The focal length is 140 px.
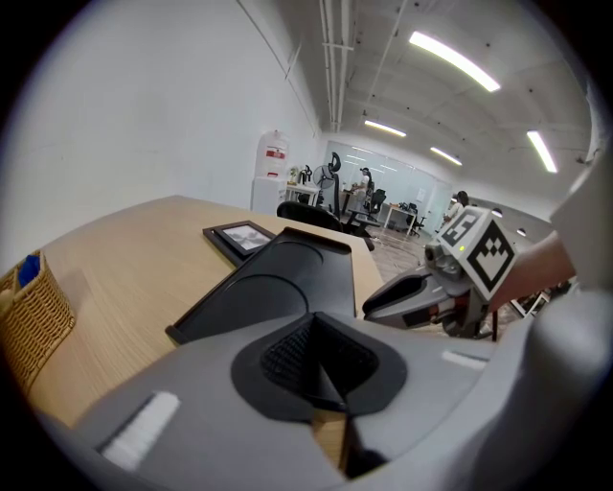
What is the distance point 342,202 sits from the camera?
4.80 m

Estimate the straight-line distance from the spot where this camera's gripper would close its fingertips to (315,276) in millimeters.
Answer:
70

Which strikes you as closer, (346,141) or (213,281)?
(213,281)

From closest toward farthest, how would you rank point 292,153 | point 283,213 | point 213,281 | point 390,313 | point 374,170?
point 390,313, point 213,281, point 283,213, point 292,153, point 374,170

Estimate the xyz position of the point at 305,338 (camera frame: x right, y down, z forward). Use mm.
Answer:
(-3, 61, 84)

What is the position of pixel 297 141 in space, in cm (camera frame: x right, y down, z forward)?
(-22.0, -188.2, 229.5)

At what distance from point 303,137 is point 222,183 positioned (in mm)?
2393

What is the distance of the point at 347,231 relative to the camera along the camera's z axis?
1566 mm

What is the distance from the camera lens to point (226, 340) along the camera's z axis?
6.0 cm

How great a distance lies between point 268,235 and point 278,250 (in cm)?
16.6

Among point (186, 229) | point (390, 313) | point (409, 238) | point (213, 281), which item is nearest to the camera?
point (390, 313)

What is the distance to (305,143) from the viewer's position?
2.77 meters

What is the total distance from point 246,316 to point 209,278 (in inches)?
6.27

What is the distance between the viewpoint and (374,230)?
3.66m

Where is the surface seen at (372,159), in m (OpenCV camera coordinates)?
(2.116, -2.865, 4.227)

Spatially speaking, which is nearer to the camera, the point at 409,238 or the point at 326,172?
the point at 409,238

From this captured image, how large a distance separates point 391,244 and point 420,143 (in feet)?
12.91

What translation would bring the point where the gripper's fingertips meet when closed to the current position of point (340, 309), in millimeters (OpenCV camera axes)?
(24, 13, 28)

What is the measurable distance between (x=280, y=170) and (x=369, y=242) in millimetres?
1227

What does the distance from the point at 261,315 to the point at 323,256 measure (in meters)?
0.14

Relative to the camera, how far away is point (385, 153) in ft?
13.24

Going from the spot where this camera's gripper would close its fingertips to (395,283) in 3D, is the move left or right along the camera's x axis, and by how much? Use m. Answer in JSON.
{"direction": "right", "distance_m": 0.112}

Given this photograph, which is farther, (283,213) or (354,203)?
(354,203)

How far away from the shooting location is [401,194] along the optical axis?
14.420 ft

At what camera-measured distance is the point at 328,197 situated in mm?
4794

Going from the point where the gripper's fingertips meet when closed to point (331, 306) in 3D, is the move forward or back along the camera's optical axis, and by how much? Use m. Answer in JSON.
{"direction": "forward", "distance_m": 0.030}

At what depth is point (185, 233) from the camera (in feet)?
1.01
